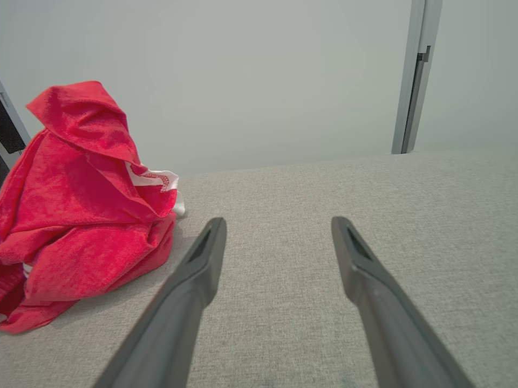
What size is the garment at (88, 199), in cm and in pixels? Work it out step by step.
Physical span ≈ 18.9 cm
Edges: (28, 329), (126, 120)
Span in pixels = √((126 - 28)² + (329 - 120)²) = 231 px
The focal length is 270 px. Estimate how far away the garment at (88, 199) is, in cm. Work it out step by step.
Distance = focal length × physical span / span in pixels = 270 × 18.9 / 231 = 22.1 cm
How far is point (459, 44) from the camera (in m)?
0.576
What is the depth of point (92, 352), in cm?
18.8
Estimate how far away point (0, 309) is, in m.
0.206
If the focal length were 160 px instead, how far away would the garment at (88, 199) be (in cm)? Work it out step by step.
Distance = focal length × physical span / span in pixels = 160 × 18.9 / 231 = 13.1 cm
